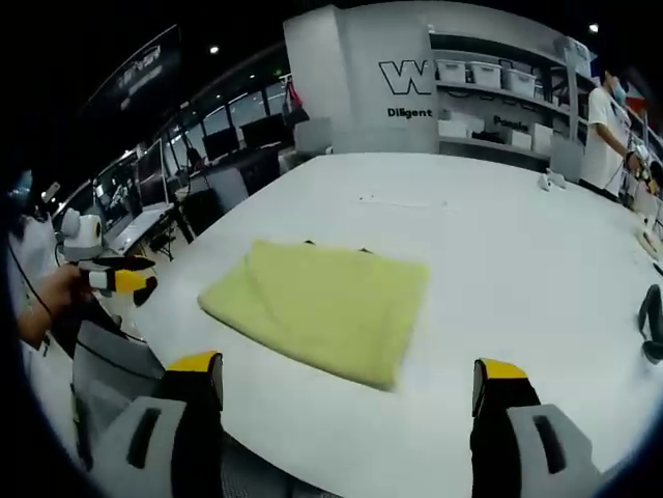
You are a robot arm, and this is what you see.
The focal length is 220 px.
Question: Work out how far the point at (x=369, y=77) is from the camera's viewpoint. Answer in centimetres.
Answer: Approximately 192.0 centimetres.

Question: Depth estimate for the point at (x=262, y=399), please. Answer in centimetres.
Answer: Approximately 21.2 centimetres.

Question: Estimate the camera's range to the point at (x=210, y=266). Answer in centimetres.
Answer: Approximately 45.6 centimetres.

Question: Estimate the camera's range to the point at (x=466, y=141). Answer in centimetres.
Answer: Approximately 155.3 centimetres.

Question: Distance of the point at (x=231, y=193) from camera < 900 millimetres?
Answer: No.

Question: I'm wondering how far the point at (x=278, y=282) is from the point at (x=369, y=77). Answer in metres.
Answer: Approximately 2.740 metres.

